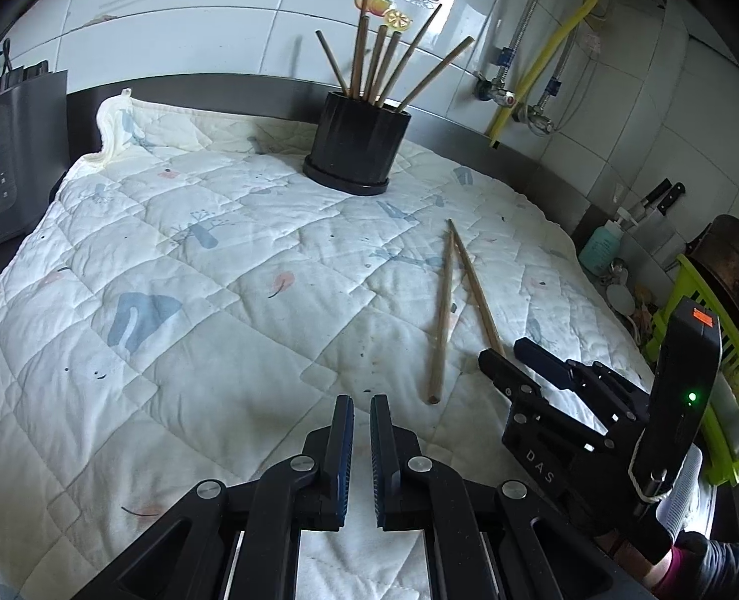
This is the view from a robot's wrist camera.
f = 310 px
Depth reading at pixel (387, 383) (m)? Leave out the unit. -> 0.168
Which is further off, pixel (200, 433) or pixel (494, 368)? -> pixel (494, 368)
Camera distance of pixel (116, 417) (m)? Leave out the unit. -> 0.099
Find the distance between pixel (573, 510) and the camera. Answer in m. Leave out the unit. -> 0.092
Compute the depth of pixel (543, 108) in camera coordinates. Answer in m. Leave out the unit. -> 0.475
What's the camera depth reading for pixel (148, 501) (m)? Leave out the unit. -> 0.080
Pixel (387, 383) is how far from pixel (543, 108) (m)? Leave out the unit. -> 0.654
